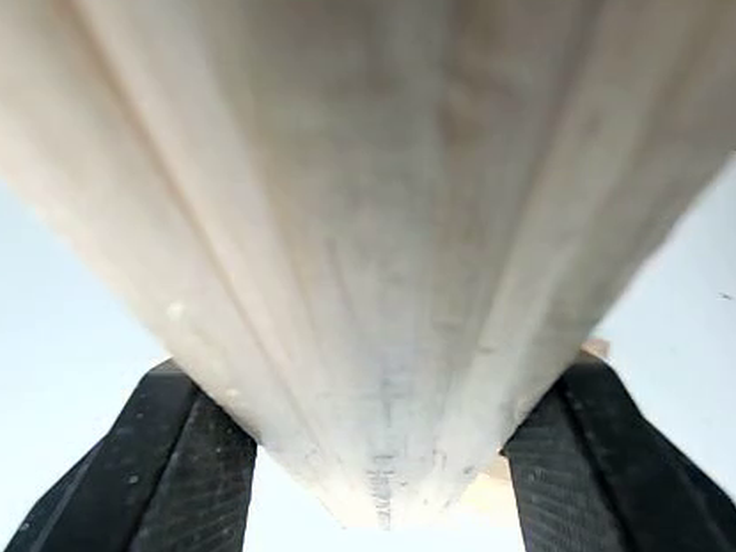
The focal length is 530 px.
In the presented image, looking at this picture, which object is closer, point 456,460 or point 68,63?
point 68,63

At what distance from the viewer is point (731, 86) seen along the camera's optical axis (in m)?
0.04

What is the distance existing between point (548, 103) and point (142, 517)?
0.06 metres

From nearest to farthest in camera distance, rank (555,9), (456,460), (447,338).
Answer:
(555,9) → (447,338) → (456,460)

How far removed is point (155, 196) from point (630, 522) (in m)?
0.06

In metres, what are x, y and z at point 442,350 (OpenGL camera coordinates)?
(0.008, -0.008, -0.058)

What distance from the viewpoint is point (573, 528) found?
6.3 cm

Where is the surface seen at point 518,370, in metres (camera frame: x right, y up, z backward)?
(0.018, -0.011, -0.064)

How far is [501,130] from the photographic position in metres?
0.04

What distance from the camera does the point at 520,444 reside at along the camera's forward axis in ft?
0.26

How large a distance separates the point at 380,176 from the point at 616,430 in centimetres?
4.4

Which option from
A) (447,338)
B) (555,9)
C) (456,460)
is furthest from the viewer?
(456,460)

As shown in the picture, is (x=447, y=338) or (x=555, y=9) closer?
(x=555, y=9)

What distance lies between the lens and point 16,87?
0.131 feet

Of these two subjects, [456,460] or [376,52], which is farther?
[456,460]

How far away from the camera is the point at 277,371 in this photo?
62mm

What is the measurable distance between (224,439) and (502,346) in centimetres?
4.0

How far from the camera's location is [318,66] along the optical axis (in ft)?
0.12

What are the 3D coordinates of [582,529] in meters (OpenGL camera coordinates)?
(0.025, -0.029, -0.061)

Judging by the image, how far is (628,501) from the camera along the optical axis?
56mm

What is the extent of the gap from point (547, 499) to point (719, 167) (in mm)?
46

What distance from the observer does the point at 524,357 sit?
0.06 metres
